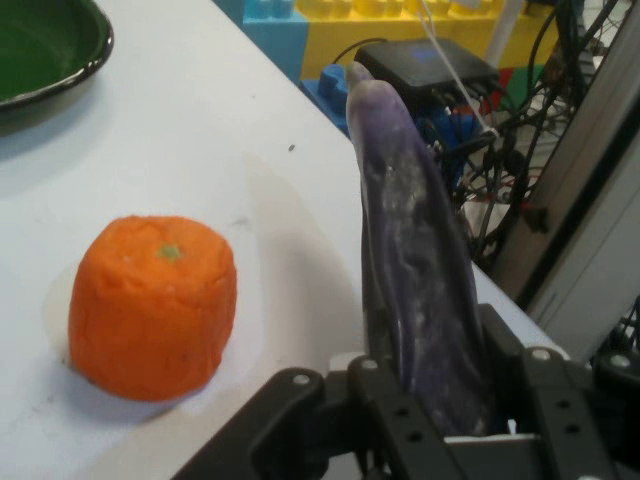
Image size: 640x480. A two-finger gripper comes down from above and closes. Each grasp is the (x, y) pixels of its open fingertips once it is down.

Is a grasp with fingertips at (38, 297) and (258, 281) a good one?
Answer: Yes

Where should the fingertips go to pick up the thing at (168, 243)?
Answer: [[40, 308], [258, 316]]

